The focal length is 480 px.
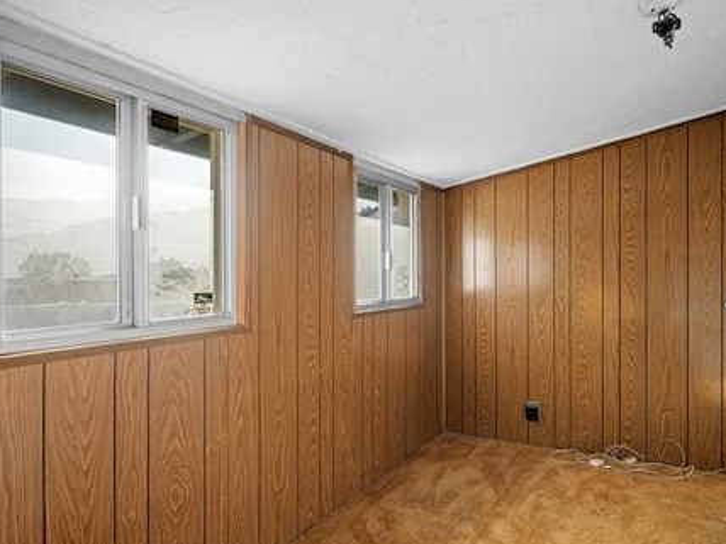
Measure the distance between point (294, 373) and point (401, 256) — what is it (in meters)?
1.49

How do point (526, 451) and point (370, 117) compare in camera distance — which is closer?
point (370, 117)

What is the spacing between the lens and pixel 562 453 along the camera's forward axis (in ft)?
11.0

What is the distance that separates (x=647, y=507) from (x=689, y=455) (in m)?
0.75

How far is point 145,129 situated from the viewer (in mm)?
1921

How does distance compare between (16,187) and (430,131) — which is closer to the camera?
(16,187)

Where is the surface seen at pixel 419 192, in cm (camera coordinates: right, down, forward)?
(47, -63, 380)

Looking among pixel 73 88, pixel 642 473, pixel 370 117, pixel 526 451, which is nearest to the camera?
pixel 73 88

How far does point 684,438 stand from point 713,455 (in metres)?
0.19

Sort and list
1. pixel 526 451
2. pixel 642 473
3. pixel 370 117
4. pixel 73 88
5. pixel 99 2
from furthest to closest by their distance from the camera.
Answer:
pixel 526 451 → pixel 642 473 → pixel 370 117 → pixel 73 88 → pixel 99 2

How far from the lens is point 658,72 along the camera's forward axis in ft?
6.91

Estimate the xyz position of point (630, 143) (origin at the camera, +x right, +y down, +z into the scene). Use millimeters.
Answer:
(1874, -906, 3131)

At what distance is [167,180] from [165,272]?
362 millimetres

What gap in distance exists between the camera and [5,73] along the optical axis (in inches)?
63.9

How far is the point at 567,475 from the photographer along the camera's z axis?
2990 millimetres

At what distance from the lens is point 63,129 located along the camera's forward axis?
1749 mm

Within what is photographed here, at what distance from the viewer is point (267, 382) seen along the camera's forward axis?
235 centimetres

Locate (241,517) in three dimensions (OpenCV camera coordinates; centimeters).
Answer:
(-51, 107, 221)

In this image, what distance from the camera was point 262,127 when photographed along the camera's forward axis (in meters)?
2.33

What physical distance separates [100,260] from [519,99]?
193cm

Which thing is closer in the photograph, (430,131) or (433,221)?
(430,131)

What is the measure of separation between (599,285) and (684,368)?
775 millimetres

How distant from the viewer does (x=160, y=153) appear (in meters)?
2.02
